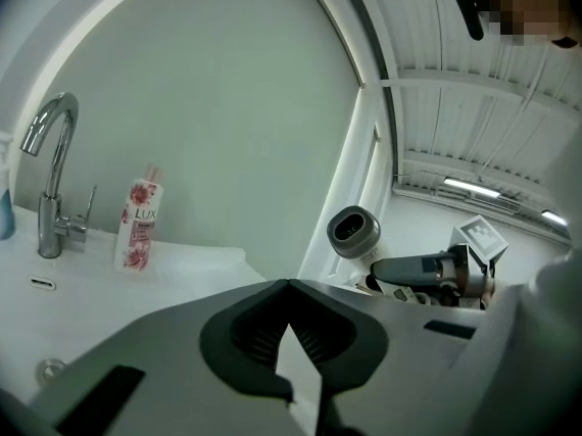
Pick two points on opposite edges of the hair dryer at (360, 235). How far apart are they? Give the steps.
True size: about 5.8 cm
Opposite edges: (339, 255), (377, 221)
Apparent size = sqrt((377 - 339)^2 + (255 - 221)^2) = 51 px
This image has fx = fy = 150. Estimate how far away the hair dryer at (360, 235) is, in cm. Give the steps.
Depth = focal length * true size / apparent size = 150 * 5.8 / 51 = 17.1 cm
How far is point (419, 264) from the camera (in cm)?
13.3
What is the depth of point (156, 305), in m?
0.211
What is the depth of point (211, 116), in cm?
44.5
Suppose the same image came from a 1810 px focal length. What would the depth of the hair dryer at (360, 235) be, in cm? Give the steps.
Depth = focal length * true size / apparent size = 1810 * 5.8 / 51 = 205.8 cm
